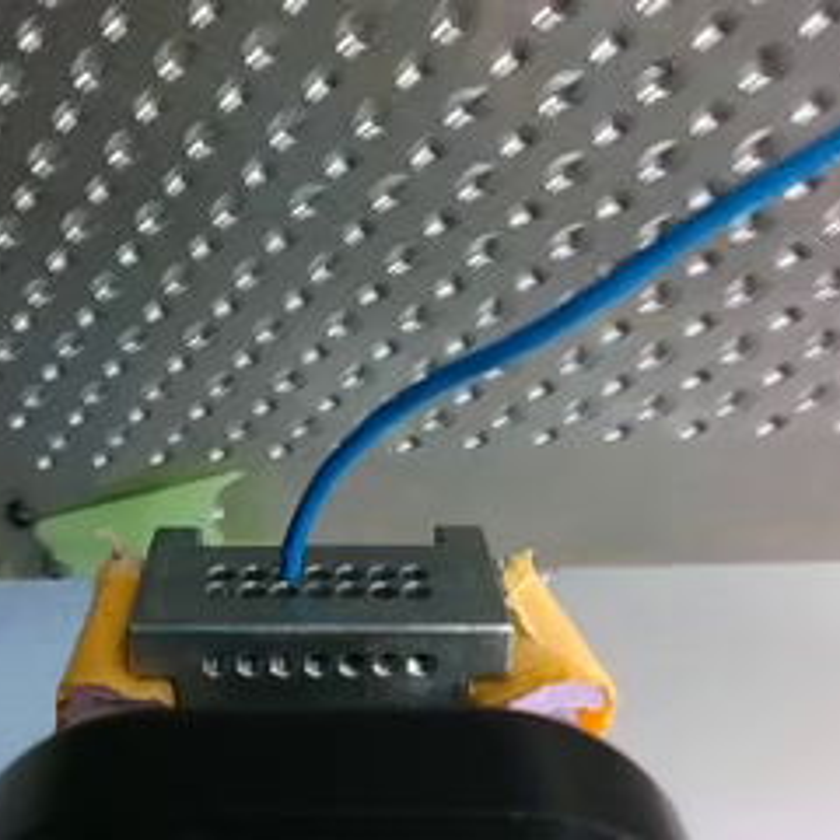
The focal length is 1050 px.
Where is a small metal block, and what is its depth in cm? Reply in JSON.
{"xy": [372, 635], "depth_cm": 10.7}
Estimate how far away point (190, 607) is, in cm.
11.1
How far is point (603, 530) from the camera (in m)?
0.337
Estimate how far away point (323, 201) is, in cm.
25.5
